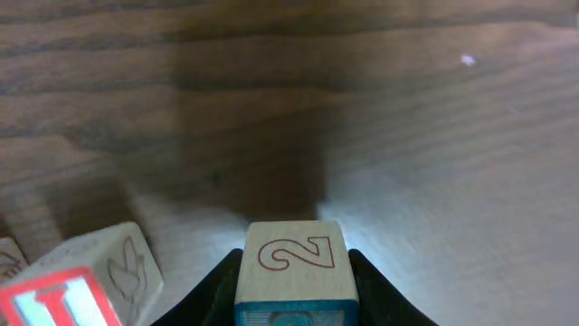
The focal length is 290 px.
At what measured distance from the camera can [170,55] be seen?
0.100m

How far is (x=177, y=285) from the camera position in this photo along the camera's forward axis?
0.394ft

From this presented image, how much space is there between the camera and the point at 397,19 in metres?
0.102

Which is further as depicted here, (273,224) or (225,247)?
(225,247)

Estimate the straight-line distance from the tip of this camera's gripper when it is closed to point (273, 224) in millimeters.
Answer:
15

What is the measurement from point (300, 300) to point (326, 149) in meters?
0.057

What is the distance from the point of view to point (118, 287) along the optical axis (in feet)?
0.303

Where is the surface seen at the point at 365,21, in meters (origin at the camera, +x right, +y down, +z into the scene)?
(0.025, -0.049, 0.102)

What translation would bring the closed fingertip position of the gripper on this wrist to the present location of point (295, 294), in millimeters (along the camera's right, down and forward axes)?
(2, -1, -23)

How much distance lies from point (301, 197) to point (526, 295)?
0.114 metres

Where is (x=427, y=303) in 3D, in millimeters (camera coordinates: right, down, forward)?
(60, 62, 129)

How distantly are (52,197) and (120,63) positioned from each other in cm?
5.7

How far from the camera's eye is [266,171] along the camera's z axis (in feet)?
0.366

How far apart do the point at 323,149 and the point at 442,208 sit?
56 mm

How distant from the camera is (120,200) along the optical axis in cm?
11.1

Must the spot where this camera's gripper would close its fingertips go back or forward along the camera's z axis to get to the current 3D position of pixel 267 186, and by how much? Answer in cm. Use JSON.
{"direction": "forward", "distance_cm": 1.8}

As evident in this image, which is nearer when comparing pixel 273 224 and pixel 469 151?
pixel 273 224

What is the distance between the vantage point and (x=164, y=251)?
0.116 meters

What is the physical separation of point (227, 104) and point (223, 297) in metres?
0.064

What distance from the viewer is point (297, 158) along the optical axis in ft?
0.364

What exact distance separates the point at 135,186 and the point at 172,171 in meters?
0.015

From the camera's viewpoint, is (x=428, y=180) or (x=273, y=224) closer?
(x=273, y=224)

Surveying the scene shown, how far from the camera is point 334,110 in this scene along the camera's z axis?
0.354 feet

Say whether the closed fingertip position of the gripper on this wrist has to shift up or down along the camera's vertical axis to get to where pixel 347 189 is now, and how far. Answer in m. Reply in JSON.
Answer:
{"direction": "up", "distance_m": 0.023}

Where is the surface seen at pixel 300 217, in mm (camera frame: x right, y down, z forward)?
(4, 22, 117)
